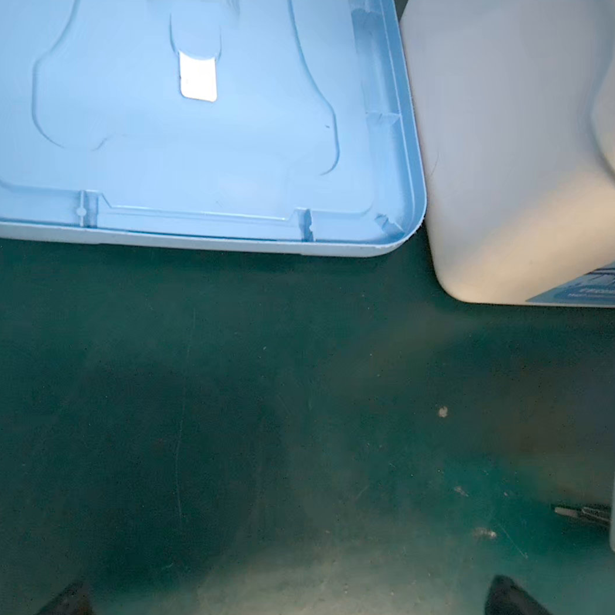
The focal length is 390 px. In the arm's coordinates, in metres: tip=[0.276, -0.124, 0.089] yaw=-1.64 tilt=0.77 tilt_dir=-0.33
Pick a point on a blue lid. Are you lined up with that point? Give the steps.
Blue lid: pixel (132, 113)
Spot straight below the gripper: (239, 537)
Gap right in the image ≈ -0.059 m
Gap up in the image ≈ 0.183 m
Image right, in the arm's axes = (cos(yaw), sin(yaw)) = (cos(-1.64), sin(-1.64)) = (-0.069, -0.998)
Image up, in the arm's axes = (-sin(yaw), cos(yaw)) = (0.998, -0.069)
Move = gap right × image right + gap up × image up = -0.059 × (-0.069, -0.998) + 0.183 × (0.998, -0.069) = (0.187, 0.046) m
Target = tip + move = (0.276, -0.124) + (0.187, 0.046) = (0.463, -0.078) m
Length of the move = √(0.187² + 0.046²) = 0.193 m
Lined up (within 0.02 m)? 0.193 ≥ 0.02, so no
